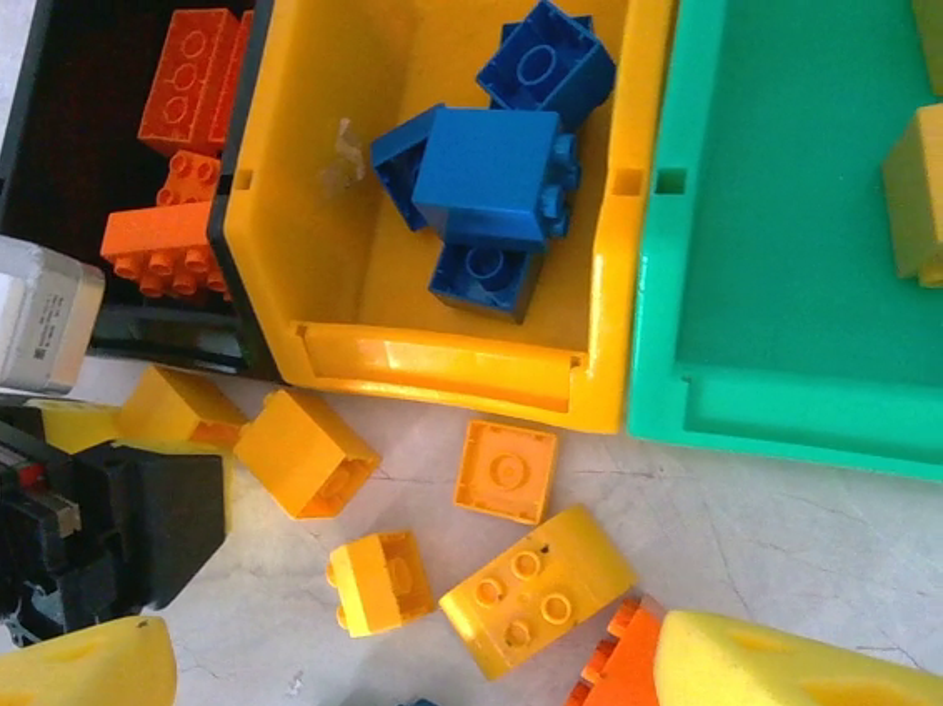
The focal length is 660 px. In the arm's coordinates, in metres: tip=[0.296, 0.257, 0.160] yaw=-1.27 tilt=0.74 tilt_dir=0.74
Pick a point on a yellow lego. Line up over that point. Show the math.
Yellow lego: at (915, 200)
Going straight down, the gripper lands at: (557, 584)
Offset right in the picture: about 0.106 m
Offset up in the picture: about 0.105 m
Picture right, in the arm's axes = (cos(yaw), sin(yaw)) = (cos(-1.27), sin(-1.27)) = (0.296, -0.955)
Picture up, in the arm's axes = (-sin(yaw), cos(yaw)) = (0.955, 0.296)
Move = offset right * picture right + offset up * picture up = 0.106 * (0.296, -0.955) + 0.105 * (0.955, 0.296) = (0.132, -0.070) m
New position = tip + move = (0.296, 0.257) + (0.132, -0.070) = (0.428, 0.187) m
Distance to move = sqrt(0.132^2 + (-0.070)^2) = 0.149 m
Lined up before the move (within 0.02 m)? 0.149 >= 0.02, so no
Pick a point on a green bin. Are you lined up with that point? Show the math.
Green bin: at (777, 252)
Going straight down, the gripper lands at: (557, 584)
Offset right in the picture: about 0.074 m
Offset up in the picture: about 0.105 m
Picture right, in the arm's axes = (cos(yaw), sin(yaw)) = (cos(-1.27), sin(-1.27)) = (0.296, -0.955)
Picture up, in the arm's axes = (-sin(yaw), cos(yaw)) = (0.955, 0.296)
Move = offset right * picture right + offset up * picture up = 0.074 * (0.296, -0.955) + 0.105 * (0.955, 0.296) = (0.122, -0.040) m
New position = tip + move = (0.296, 0.257) + (0.122, -0.040) = (0.418, 0.217) m
Distance to move = sqrt(0.122^2 + (-0.040)^2) = 0.128 m
Lined up (within 0.02 m)? 0.128 >= 0.02, so no
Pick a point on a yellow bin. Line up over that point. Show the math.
Yellow bin: at (444, 375)
Going straight down, the gripper lands at: (557, 584)
Offset right in the picture: about -0.029 m
Offset up in the picture: about 0.066 m
Picture right, in the arm's axes = (cos(yaw), sin(yaw)) = (cos(-1.27), sin(-1.27)) = (0.296, -0.955)
Picture up, in the arm's axes = (-sin(yaw), cos(yaw)) = (0.955, 0.296)
Move = offset right * picture right + offset up * picture up = -0.029 * (0.296, -0.955) + 0.066 * (0.955, 0.296) = (0.054, 0.047) m
New position = tip + move = (0.296, 0.257) + (0.054, 0.047) = (0.350, 0.304) m
Distance to move = sqrt(0.054^2 + 0.047^2) = 0.072 m
Lined up before the move (within 0.02 m)? 0.072 >= 0.02, so no
